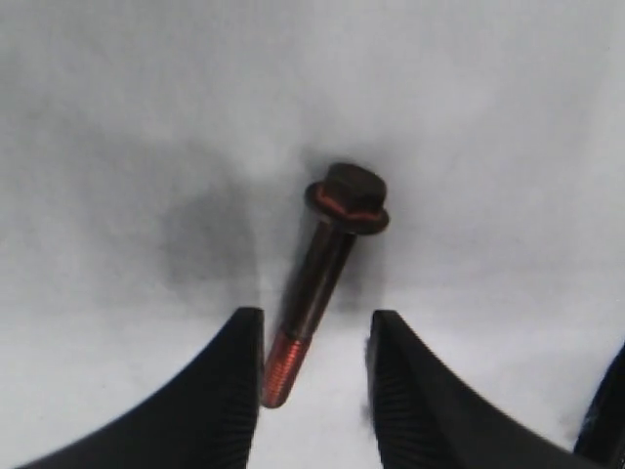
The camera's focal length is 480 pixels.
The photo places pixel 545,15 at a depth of 0.104 m.
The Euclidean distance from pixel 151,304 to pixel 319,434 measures 0.070 m.
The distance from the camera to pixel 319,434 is 0.153 m.
